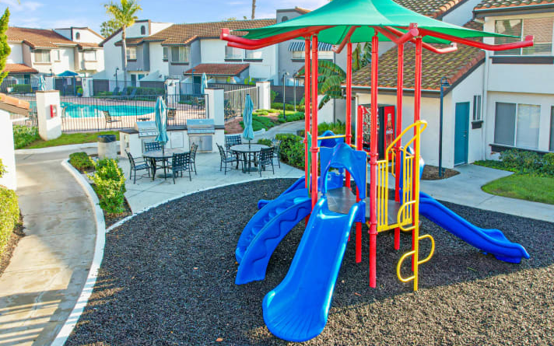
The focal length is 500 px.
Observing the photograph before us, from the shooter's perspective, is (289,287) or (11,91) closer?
(289,287)

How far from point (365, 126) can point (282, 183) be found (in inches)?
215

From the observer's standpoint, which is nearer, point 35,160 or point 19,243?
point 19,243

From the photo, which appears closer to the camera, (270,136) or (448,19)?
(448,19)

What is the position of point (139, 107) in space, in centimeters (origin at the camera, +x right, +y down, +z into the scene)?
(-1116, -531, 4033)

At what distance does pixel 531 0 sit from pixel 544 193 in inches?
282

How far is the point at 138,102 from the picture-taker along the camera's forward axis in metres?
44.0

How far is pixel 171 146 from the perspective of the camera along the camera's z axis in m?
20.0

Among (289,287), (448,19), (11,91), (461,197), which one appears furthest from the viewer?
(11,91)

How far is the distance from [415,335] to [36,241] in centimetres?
840

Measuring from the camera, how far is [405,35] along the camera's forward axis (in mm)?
7201

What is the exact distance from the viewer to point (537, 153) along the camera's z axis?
17967mm

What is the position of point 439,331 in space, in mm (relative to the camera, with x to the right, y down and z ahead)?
(2259, 2211, 7031)

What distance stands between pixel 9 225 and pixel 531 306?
9729mm

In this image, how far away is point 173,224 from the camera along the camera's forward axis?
468 inches

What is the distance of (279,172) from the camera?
690 inches

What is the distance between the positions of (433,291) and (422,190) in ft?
22.6

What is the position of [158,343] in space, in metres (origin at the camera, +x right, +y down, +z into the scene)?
(-1.61, 2.32, 6.79)

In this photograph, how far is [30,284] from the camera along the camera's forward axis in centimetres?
886

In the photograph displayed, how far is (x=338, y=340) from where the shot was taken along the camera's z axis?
6.81 meters

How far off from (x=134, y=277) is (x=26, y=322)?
6.14ft

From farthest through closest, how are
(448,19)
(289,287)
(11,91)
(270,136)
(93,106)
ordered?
(11,91) → (93,106) → (270,136) → (448,19) → (289,287)

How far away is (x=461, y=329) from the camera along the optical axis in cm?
709
